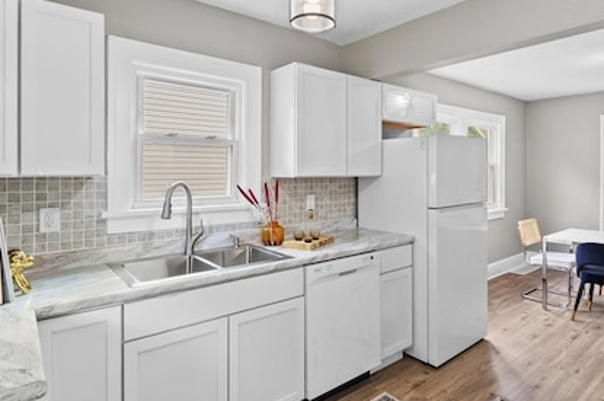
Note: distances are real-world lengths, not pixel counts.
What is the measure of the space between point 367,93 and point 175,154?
58.9 inches

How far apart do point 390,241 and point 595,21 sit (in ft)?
5.73

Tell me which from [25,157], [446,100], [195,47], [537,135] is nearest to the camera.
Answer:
[25,157]

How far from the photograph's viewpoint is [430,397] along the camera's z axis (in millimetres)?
2547

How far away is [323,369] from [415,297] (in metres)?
0.93

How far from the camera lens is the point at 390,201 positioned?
3.13 metres

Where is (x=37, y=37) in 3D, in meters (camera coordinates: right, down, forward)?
(-1.14, -0.72, 1.80)

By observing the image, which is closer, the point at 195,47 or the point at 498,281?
the point at 195,47

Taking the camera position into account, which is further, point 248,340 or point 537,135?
point 537,135

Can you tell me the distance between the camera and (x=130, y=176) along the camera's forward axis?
237 centimetres

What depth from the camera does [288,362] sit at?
230cm

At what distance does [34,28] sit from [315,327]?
6.66 feet

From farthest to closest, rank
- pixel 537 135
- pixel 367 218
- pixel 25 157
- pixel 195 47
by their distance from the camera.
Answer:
1. pixel 537 135
2. pixel 367 218
3. pixel 195 47
4. pixel 25 157

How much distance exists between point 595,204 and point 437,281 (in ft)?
12.4

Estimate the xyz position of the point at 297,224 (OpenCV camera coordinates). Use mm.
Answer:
(-20, 179, 3106)

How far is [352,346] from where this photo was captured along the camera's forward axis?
2.59 meters

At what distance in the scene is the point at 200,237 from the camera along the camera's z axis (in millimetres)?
2513

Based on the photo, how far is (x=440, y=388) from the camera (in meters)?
2.64

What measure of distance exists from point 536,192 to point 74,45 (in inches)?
234

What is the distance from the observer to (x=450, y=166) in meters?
2.86

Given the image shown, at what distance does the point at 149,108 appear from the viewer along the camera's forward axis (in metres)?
2.46

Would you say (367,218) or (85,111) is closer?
(85,111)

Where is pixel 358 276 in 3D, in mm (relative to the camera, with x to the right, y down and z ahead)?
(377, 489, 2589)
